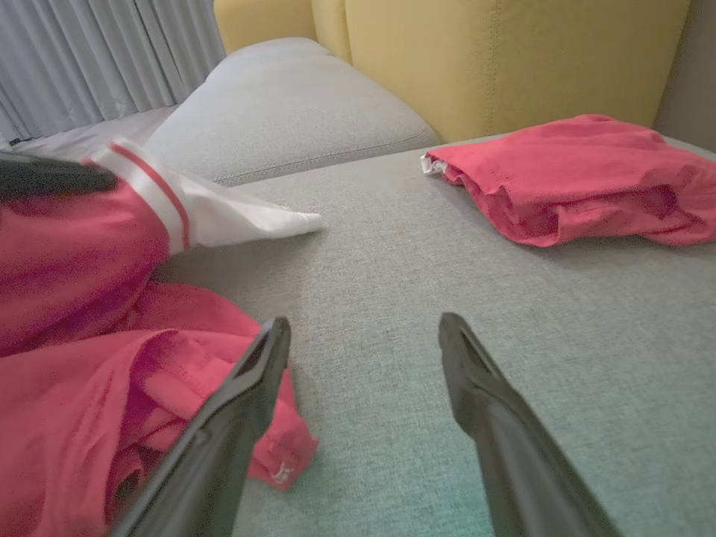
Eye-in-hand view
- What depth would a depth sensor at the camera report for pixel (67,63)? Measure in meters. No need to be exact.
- around 3.0m
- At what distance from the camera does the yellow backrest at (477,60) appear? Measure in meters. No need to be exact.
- around 0.5m
